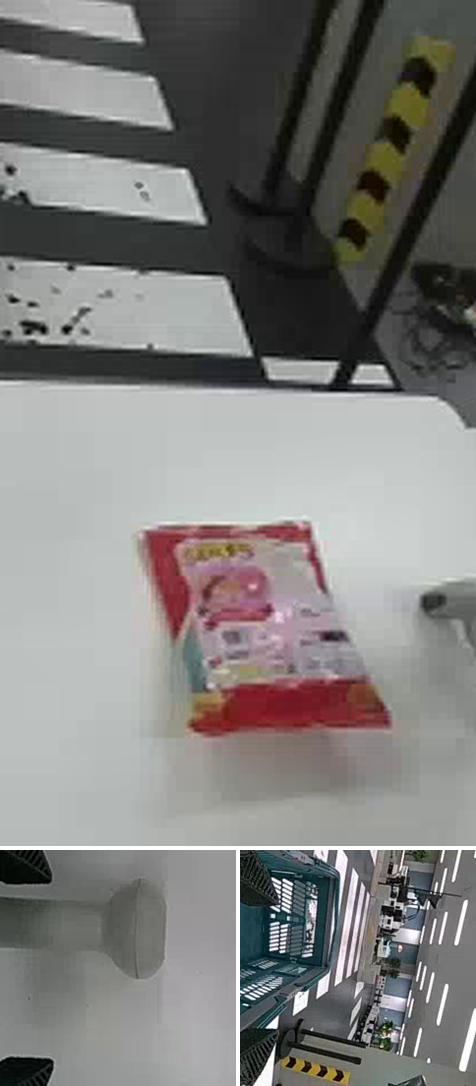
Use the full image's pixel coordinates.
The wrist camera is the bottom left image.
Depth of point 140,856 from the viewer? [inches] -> Approx. 10.4 in
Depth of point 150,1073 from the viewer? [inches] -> Approx. 11.3 in
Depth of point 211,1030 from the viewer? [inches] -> Approx. 12.0 in
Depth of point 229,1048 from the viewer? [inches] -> Approx. 12.4 in
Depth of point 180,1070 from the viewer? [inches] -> Approx. 11.7 in
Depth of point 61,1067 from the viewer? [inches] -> Approx. 10.2 in
